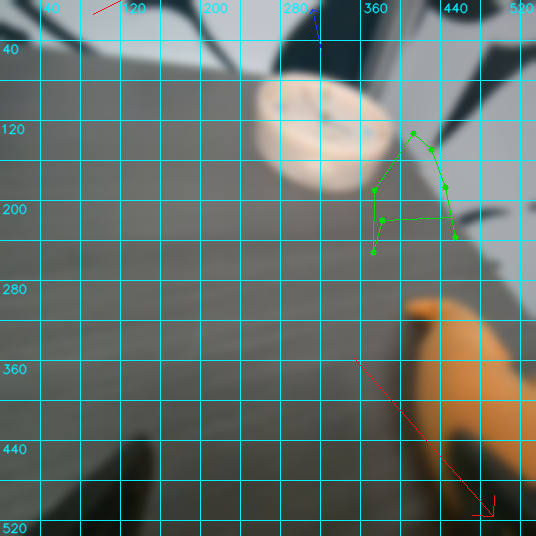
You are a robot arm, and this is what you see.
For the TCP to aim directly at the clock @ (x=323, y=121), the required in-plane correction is 8 mm to the right and 78 mm up.
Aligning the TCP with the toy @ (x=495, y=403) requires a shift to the right.
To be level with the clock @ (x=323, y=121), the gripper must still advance 230 mm.
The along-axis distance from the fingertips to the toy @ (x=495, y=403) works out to 17 mm.
